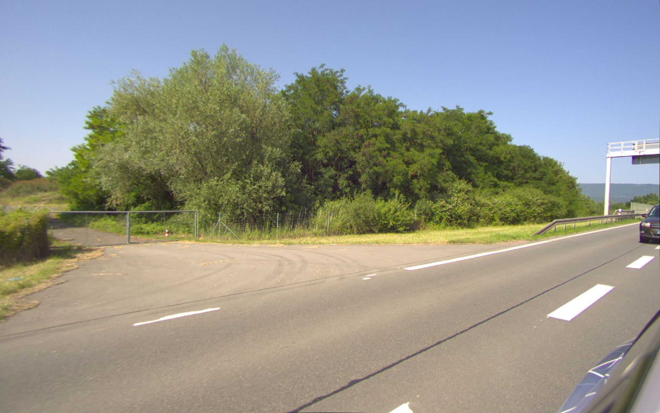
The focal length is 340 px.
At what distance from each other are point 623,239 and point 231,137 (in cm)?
2012

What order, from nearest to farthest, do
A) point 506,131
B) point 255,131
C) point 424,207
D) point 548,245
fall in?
point 548,245 → point 255,131 → point 424,207 → point 506,131

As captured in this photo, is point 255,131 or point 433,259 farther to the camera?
point 255,131

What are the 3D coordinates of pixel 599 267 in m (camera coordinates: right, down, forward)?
(6.65, 1.51, 8.29)

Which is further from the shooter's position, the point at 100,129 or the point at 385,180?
the point at 100,129

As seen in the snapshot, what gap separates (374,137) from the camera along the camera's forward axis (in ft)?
99.6

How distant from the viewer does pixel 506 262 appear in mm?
8911

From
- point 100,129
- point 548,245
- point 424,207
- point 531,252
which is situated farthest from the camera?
point 100,129

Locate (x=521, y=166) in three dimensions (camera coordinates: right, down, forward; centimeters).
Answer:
(2550, -456, 4436)

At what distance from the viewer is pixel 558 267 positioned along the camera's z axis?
8356 millimetres

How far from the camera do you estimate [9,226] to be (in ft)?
36.1

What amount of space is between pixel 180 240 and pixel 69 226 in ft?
44.7

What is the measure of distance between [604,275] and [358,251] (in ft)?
21.6

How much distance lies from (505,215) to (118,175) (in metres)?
31.8

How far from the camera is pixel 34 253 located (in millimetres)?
11610

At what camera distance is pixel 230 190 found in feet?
62.0

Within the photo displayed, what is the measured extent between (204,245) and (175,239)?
3.91 m

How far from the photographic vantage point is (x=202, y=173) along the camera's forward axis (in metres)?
20.7

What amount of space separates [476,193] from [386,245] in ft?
65.0

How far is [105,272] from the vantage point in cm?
879

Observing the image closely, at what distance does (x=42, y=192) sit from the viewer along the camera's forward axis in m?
60.4

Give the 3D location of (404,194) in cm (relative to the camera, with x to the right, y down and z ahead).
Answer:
(653, -63, 2839)

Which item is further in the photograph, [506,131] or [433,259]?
[506,131]
